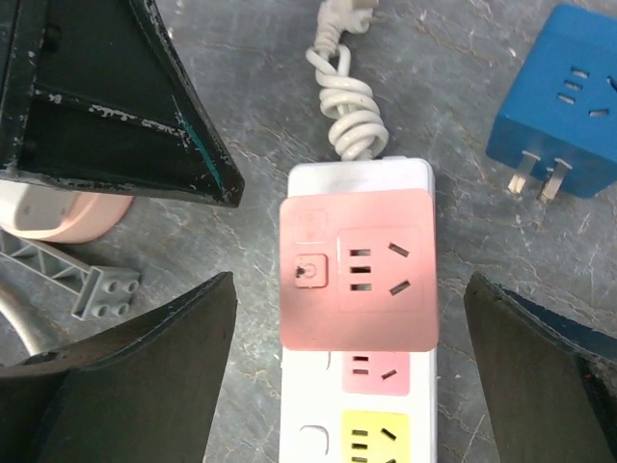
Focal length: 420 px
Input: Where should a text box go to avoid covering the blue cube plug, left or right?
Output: left
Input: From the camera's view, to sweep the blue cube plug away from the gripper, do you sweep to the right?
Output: yes
